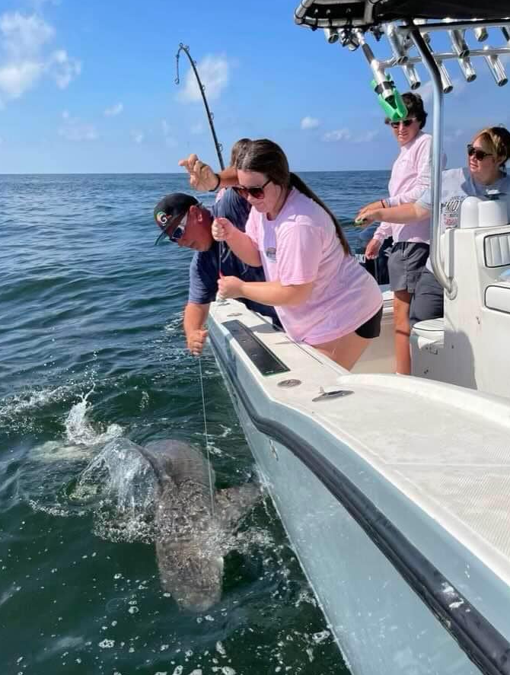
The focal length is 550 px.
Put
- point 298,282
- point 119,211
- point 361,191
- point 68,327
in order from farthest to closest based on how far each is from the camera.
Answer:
1. point 361,191
2. point 119,211
3. point 68,327
4. point 298,282

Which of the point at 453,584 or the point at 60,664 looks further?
the point at 60,664

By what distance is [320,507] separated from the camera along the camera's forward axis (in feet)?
6.37

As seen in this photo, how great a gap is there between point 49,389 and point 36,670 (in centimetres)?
317

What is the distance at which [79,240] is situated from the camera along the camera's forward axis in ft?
48.6

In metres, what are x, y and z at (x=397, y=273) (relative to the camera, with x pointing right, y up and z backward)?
(0.94, 0.42, -3.61)

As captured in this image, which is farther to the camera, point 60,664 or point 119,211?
point 119,211

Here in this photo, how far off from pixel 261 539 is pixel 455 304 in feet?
5.41

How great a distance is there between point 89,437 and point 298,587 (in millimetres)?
2261

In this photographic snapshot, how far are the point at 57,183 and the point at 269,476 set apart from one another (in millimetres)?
76821

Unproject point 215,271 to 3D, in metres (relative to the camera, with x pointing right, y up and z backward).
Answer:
(-0.23, 0.39, -3.19)

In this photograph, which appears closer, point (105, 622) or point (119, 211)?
point (105, 622)

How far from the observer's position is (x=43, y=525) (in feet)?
10.7

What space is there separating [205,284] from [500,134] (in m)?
1.89

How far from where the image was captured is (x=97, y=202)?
3142 centimetres

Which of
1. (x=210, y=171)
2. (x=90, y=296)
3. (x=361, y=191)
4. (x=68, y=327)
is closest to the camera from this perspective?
(x=210, y=171)

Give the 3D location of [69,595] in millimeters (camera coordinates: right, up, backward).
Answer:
(-928, -1292, -2732)

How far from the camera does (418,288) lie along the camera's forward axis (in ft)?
11.4

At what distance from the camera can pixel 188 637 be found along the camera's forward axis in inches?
96.5

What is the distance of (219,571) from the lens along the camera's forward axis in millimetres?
2797

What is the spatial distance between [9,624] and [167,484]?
115 cm

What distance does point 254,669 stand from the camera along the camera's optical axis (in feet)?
7.45

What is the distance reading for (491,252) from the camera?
8.77 feet
